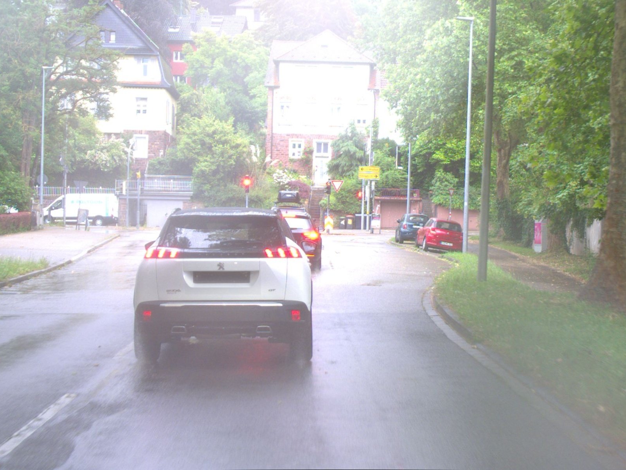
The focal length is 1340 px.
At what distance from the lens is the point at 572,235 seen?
5632cm

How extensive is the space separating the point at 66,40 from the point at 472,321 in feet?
205

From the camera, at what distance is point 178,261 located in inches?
488

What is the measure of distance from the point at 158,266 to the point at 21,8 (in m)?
67.5

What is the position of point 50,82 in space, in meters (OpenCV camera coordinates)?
(-14.90, -8.60, 76.35)

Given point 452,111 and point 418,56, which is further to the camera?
point 418,56

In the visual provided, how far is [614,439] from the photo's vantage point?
8.92 meters

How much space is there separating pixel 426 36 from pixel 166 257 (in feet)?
165

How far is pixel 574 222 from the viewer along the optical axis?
48.4 meters

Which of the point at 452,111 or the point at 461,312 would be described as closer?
the point at 461,312

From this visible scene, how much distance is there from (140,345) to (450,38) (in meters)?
39.0

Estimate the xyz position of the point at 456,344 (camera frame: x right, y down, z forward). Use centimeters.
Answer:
(168, 127, 1567)

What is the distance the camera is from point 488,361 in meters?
13.5

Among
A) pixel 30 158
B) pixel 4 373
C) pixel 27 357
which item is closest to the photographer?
pixel 4 373

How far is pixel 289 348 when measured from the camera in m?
12.6

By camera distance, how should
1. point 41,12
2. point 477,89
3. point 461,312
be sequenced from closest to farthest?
1. point 461,312
2. point 477,89
3. point 41,12

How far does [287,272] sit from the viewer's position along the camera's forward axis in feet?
40.9

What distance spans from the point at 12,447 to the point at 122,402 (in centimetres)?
218

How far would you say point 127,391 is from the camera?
12260 millimetres

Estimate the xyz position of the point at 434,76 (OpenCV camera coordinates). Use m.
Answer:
(4.83, -6.22, 53.02)

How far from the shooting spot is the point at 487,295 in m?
20.4

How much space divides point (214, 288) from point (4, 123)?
6584 cm

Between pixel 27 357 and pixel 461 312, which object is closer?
pixel 27 357
